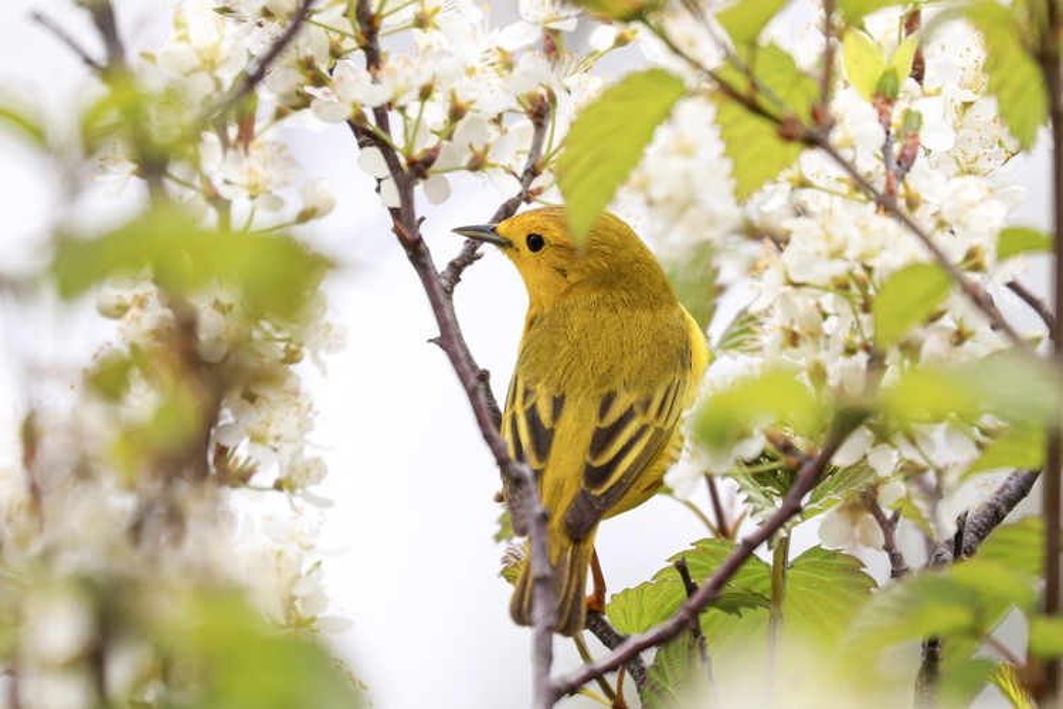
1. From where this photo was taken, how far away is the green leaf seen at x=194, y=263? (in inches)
13.2 inches
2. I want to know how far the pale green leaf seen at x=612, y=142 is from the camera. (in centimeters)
41.2 centimeters
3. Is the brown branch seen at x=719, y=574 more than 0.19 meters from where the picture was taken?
yes
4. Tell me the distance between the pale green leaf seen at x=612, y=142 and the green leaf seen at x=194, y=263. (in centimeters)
12.0 centimeters
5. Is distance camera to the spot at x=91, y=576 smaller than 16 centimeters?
no
